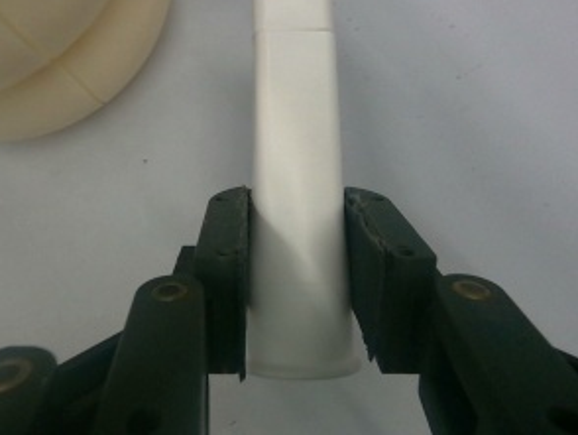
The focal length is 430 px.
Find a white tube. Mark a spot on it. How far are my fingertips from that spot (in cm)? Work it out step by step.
Where the fingertips would meet: pixel (292, 223), depth ≈ 11.2 cm
White tube: pixel (297, 311), depth ≈ 8.7 cm
Ahead = object depth - fingertip depth = 8.7 - 11.2 = -2.5 cm
Right of the fingertips ≈ -0.1 cm
Down from the fingertips ≈ 1.7 cm
Total distance = √(ahead² + right² + down²) = √((-2.5)² + (-0.1)² + 1.7²) = 3.0 cm
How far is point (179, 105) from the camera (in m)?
0.136
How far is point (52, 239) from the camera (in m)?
0.135
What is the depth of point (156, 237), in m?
0.133
